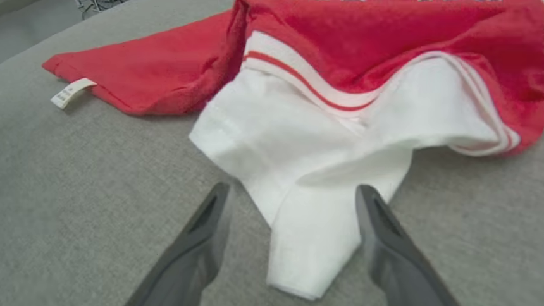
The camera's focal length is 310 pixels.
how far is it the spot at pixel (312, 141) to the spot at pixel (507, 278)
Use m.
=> 0.086m
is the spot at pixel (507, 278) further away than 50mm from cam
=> yes
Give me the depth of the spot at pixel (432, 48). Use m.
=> 0.149m
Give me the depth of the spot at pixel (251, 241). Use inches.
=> 4.8in
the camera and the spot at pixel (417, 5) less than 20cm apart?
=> yes
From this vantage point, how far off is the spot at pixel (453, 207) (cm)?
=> 11.5cm
